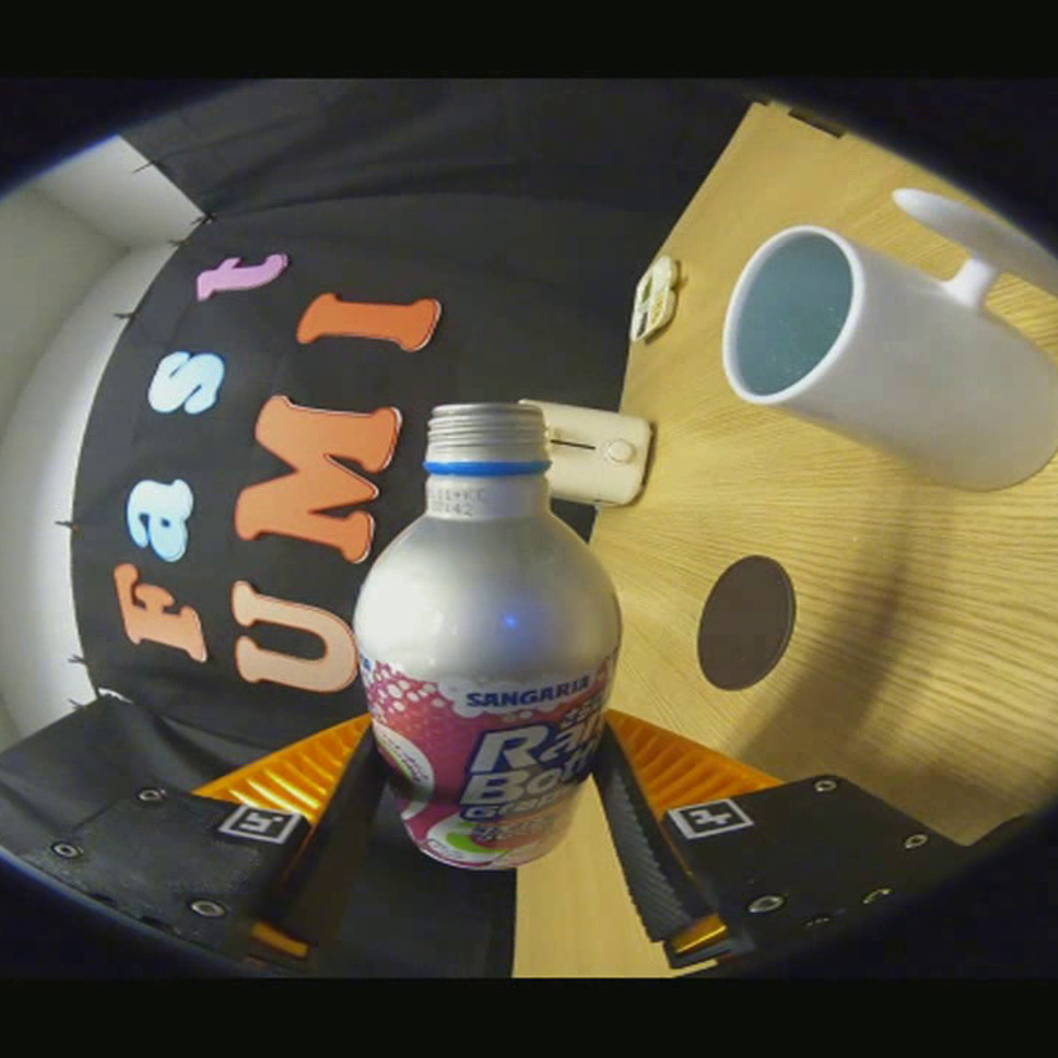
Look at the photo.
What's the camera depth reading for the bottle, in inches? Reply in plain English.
3.7 inches, roughly.

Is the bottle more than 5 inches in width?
no

